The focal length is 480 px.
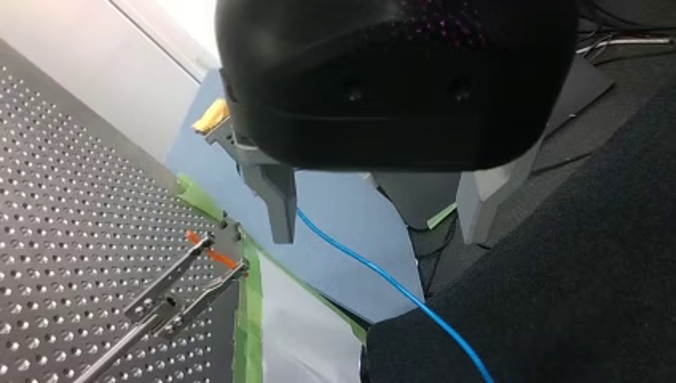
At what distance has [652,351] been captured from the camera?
619 millimetres

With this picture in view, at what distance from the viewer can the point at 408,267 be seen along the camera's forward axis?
1171mm

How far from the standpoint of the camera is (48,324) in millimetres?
346

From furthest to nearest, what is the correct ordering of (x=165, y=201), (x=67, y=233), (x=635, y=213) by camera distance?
(x=635, y=213)
(x=165, y=201)
(x=67, y=233)

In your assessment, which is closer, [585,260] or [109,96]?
[585,260]

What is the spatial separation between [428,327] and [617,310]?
28.9 centimetres

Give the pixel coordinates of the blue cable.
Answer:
(351, 254)

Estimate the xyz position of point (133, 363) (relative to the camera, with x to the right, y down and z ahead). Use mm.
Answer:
(-166, 124, 385)

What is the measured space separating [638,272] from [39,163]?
73.9 centimetres

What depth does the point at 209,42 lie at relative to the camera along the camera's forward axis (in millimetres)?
1257

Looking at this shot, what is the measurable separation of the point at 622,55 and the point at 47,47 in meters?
1.306

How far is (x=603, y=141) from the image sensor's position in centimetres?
108.0

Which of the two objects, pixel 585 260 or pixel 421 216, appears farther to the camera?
pixel 421 216

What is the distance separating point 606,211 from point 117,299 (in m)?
0.679

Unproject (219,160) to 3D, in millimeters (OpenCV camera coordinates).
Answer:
(-230, -86, 897)

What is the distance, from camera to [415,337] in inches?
32.56

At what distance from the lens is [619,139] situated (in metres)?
0.827

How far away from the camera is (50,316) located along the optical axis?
1.156ft
